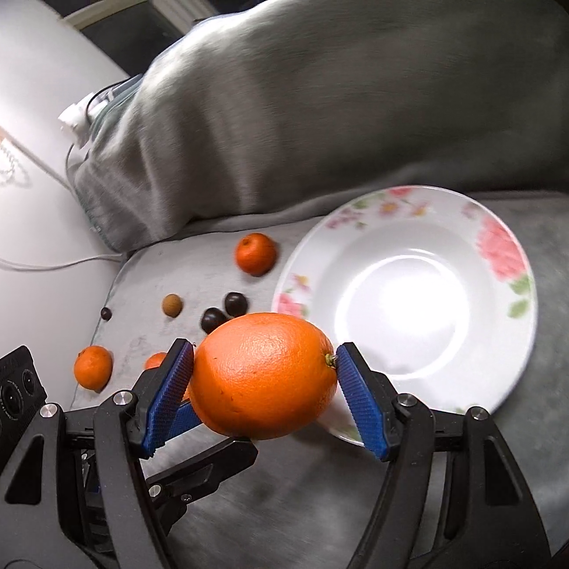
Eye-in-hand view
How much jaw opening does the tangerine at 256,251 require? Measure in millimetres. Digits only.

40

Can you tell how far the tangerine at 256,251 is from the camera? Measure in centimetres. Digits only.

24.8

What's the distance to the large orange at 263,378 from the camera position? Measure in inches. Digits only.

4.1

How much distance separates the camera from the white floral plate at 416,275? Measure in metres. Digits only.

0.167

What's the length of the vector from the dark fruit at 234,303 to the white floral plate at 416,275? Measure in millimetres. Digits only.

158

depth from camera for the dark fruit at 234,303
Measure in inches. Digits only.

9.7

